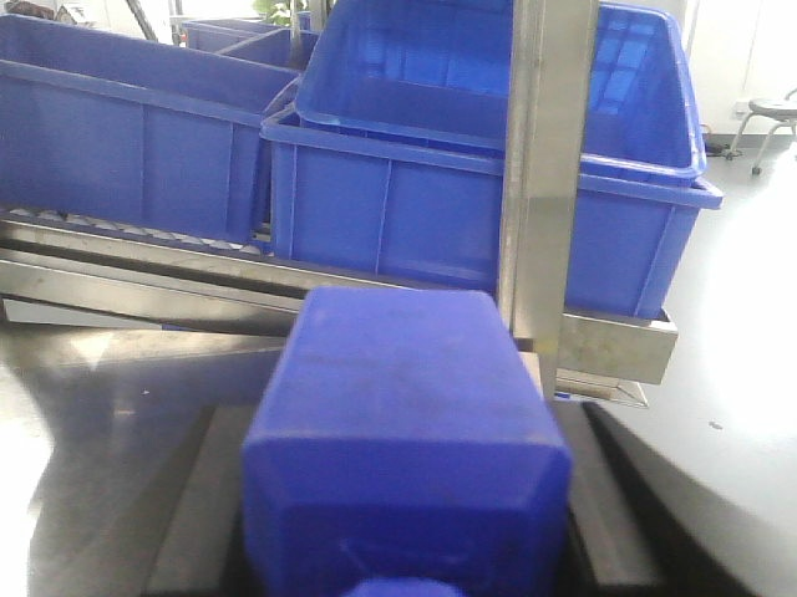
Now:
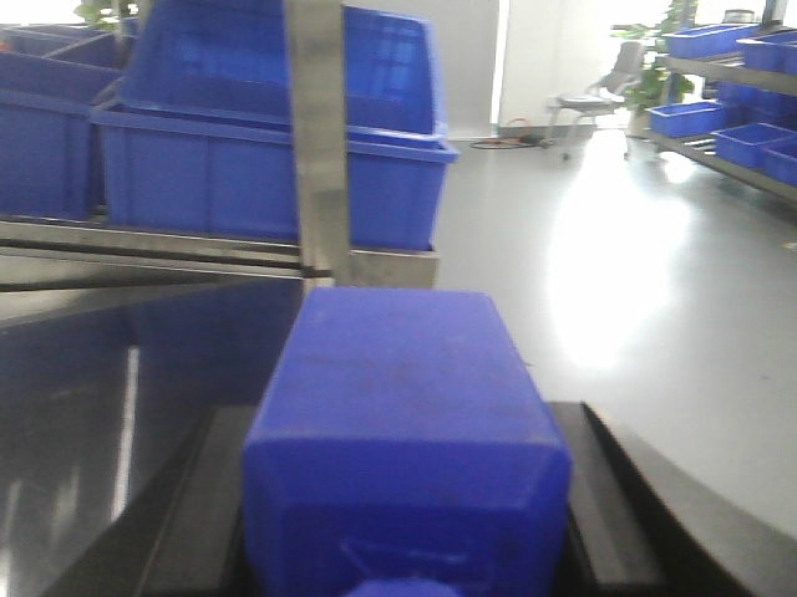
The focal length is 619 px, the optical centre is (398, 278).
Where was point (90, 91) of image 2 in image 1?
[262, 95]
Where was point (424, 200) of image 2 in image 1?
[664, 255]
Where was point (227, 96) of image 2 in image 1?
[409, 104]
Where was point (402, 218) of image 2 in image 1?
[631, 275]
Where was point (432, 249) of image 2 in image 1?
[666, 318]
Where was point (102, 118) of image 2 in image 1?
[276, 134]
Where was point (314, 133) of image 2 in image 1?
[536, 165]
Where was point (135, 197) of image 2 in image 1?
[302, 227]
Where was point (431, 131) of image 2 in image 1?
[686, 163]
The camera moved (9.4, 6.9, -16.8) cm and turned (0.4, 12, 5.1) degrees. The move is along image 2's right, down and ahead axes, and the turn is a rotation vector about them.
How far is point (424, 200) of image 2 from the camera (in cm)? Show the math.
In image 1: (664, 255)
Lens distortion: small
Without the rotation = (664, 255) rotated by (-0.4, -12, -5.1) degrees = (519, 244)
Parallax in x = 519 - 424 = 95 px
Pixels from centre = 519 - 398 = 121 px
Depth = (focal length * move right - pixels from centre * move ahead) / parallax = (619 * 9.4 - 121 * (-16.8)) / 95 = (5818.6 - (-2032.8)) / 95 = 7851.4 / 95 = 82.6 cm
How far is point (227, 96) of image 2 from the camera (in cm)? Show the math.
In image 1: (409, 104)
Lens distortion: small
Without the rotation = (409, 104) rotated by (-0.4, -12, -5.1) degrees = (262, 111)
Parallax in x = 262 - 227 = 35 px
Pixels from centre = 262 - 398 = -136 px
Depth = (focal length * move right - pixels from centre * move ahead) / parallax = (619 * 9.4 - (-136) * (-16.8)) / 35 = (5818.6 - 2284.8) / 35 = 3533.8 / 35 = 101.0 cm
